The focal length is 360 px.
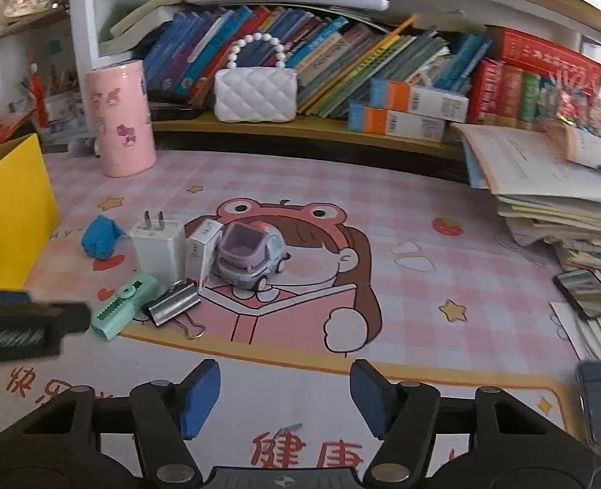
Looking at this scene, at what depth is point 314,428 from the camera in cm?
19.7

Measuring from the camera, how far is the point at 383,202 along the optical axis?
1.406 ft

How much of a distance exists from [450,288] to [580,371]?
140 mm

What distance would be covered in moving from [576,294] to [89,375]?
442 millimetres

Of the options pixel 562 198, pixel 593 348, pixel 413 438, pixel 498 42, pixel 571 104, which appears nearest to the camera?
pixel 413 438

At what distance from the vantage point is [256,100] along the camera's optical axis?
520mm

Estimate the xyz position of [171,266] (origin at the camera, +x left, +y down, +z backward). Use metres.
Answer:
(0.103, 0.017, -0.281)

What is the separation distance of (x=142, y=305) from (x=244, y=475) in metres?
0.24

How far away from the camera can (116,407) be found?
78 mm

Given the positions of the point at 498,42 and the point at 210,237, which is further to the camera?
the point at 498,42

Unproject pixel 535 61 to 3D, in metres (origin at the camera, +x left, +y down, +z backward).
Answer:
(-0.392, -0.314, -0.461)

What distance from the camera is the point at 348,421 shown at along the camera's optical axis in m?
0.20

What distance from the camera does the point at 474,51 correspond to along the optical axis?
1.549 ft

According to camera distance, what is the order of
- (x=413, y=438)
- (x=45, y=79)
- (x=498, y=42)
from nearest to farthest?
1. (x=413, y=438)
2. (x=498, y=42)
3. (x=45, y=79)

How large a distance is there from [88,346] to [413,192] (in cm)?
40.6

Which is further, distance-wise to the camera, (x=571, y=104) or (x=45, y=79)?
(x=45, y=79)

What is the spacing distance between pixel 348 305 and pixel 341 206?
0.526 ft

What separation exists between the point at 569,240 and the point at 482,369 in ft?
0.70

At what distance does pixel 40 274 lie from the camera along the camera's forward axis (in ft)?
0.98

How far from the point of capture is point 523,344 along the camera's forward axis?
0.829ft

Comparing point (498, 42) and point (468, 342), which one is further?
point (498, 42)

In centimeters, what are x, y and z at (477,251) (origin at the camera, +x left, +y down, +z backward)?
(-18.8, 0.4, -35.7)

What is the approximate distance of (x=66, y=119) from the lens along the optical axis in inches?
27.34
